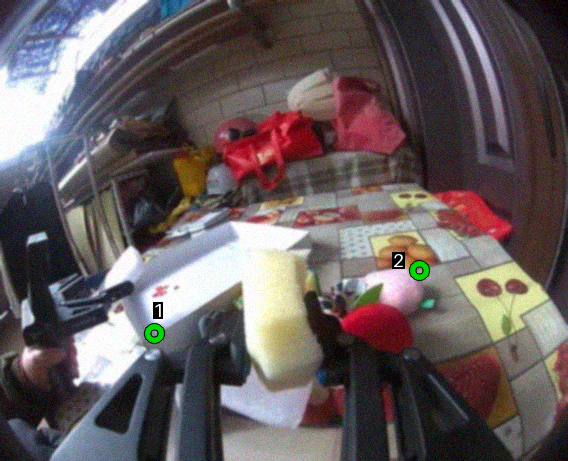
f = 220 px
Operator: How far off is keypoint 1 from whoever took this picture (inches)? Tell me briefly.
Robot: The camera is 9.8 inches from keypoint 1.
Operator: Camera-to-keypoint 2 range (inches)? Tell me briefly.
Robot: Roughly 10.3 inches from the viewpoint.
